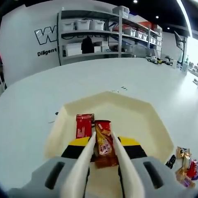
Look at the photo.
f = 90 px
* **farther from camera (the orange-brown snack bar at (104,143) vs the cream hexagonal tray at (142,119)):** cream hexagonal tray
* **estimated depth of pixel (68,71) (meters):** 0.484
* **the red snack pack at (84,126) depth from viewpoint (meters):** 0.144
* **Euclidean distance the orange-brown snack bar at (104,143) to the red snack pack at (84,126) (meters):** 0.049
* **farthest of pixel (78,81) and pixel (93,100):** pixel (78,81)
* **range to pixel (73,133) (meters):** 0.146
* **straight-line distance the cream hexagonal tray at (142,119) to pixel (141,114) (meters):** 0.013
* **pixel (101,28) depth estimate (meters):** 1.473
